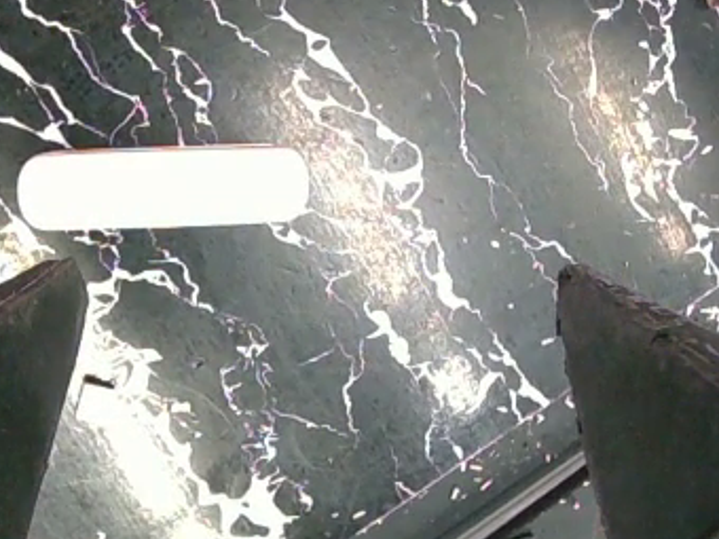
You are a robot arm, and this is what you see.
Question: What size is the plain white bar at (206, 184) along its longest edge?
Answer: Approximately 10.3 centimeters.

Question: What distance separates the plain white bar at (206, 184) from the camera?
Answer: Approximately 29.9 centimeters.

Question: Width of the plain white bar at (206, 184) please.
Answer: Approximately 2.8 centimeters.

